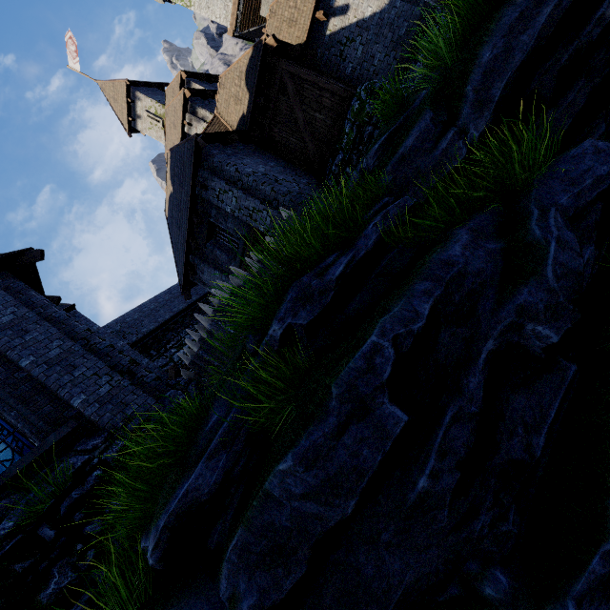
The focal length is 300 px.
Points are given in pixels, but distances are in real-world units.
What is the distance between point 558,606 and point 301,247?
3864mm

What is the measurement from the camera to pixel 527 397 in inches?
118

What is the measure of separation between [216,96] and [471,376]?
666 inches

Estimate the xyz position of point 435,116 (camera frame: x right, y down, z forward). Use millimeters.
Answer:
(1963, -2840, 4602)

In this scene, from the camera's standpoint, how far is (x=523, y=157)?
3.60m

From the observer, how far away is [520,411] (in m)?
2.94

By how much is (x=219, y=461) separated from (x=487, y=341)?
289cm

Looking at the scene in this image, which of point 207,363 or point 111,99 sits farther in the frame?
point 111,99

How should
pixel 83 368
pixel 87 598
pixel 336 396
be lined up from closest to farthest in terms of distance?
pixel 336 396
pixel 87 598
pixel 83 368

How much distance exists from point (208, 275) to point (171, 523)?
37.5 ft

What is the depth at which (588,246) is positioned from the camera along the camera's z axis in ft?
10.8

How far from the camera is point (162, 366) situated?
2122 cm

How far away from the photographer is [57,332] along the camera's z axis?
719 centimetres

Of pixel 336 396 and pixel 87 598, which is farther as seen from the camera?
pixel 87 598

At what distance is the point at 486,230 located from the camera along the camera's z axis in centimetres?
364

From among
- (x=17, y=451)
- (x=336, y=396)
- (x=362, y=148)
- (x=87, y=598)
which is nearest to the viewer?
(x=336, y=396)

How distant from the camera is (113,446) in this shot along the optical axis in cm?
578

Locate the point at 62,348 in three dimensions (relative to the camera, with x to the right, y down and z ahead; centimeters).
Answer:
(-553, 99, 695)

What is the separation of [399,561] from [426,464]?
2.77 ft

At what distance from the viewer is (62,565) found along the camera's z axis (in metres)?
4.39

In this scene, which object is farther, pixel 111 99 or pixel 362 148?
pixel 111 99

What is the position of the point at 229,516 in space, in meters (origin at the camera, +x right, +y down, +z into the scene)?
(-0.79, 2.20, 3.18)

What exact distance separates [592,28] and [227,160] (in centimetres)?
955
